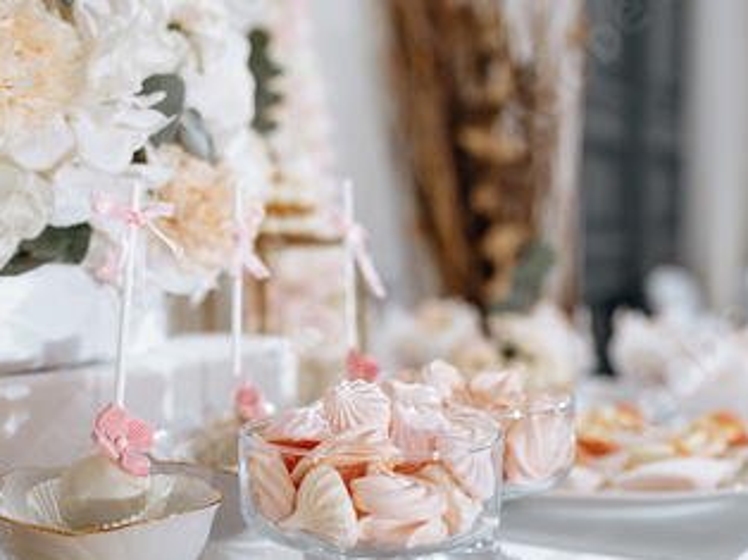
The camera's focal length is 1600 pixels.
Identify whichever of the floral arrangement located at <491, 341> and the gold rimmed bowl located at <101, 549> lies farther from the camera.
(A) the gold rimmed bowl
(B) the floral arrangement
B

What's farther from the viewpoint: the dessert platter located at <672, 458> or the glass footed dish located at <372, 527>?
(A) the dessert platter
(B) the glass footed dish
A

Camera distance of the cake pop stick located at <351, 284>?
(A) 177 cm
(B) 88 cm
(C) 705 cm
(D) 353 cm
B

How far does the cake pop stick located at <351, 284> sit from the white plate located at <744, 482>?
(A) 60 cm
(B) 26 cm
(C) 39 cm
B

